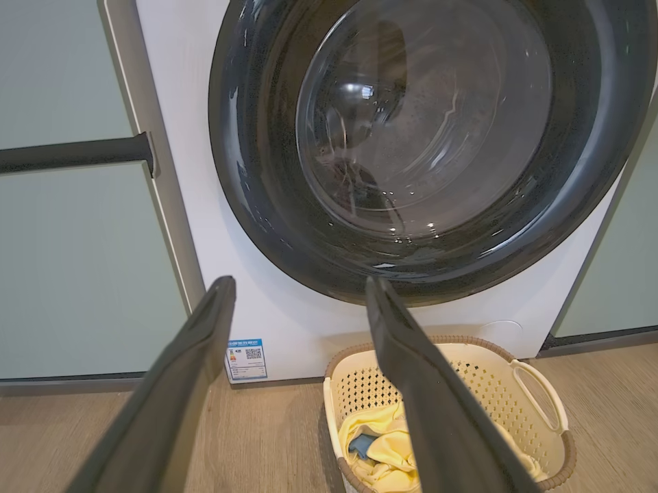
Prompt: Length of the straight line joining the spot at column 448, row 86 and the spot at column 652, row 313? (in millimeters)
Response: 616 mm

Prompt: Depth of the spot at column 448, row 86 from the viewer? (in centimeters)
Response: 39.8 cm

